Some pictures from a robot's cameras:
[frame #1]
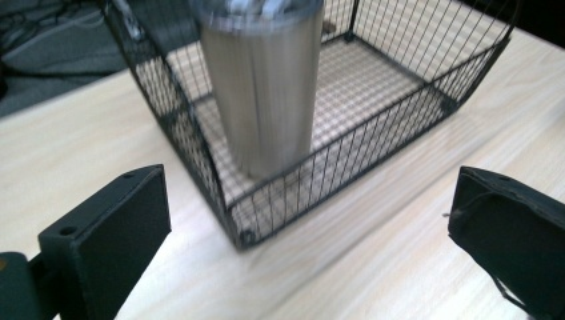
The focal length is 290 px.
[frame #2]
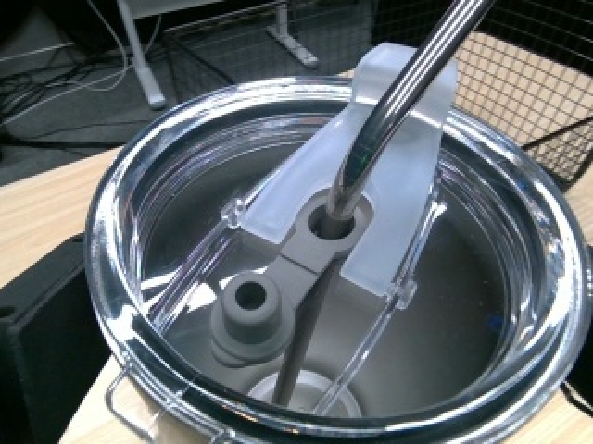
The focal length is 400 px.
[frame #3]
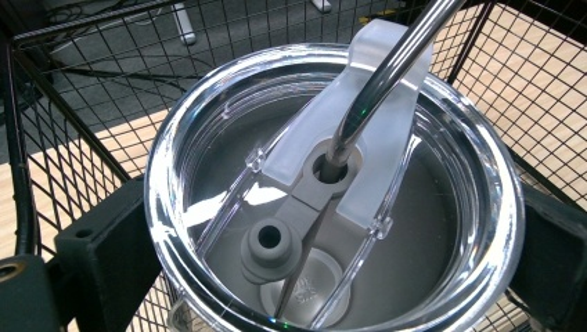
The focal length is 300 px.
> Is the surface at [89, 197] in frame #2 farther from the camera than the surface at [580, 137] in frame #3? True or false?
True
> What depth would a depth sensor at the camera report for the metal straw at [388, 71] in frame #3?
6.9 centimetres
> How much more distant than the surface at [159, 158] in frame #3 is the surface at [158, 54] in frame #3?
132.5 centimetres
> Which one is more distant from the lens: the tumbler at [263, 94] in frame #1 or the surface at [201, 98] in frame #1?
The surface at [201, 98] in frame #1
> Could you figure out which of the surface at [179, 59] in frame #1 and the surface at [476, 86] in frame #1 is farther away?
The surface at [179, 59] in frame #1
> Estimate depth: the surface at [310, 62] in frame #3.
12.8 centimetres
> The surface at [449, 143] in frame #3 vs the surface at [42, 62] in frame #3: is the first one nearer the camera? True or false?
True
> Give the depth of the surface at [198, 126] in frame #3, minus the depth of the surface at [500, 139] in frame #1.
-23.8 centimetres
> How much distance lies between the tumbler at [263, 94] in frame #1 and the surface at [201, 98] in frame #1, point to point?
19.5 centimetres
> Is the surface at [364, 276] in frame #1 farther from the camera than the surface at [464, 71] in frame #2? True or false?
False
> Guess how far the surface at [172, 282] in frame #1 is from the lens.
25.1 centimetres
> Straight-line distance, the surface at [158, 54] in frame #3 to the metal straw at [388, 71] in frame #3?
157.8 centimetres
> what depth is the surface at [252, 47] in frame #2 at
203.5 centimetres
